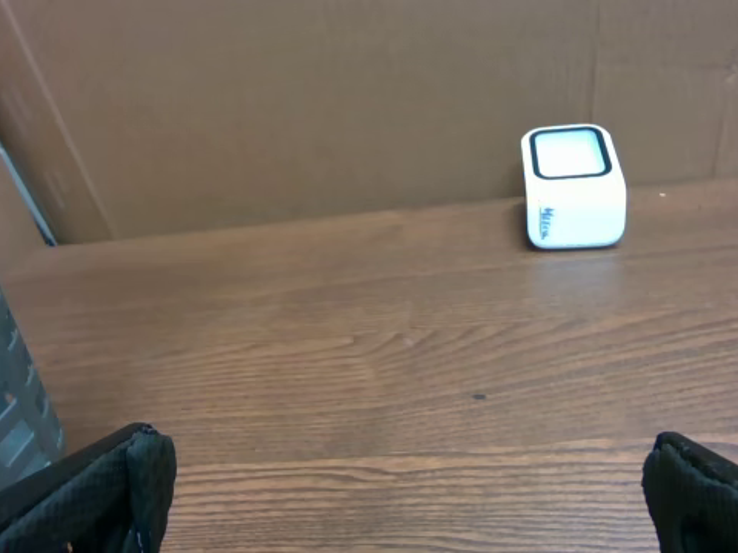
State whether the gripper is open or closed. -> The gripper is open.
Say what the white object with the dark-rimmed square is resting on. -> on the wooden surface
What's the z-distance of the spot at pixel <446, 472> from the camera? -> 28.2 cm
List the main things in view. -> white device, wooden surface, brown backdrop, grey object, gripper fingers
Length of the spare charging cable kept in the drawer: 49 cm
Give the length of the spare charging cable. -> 49 cm
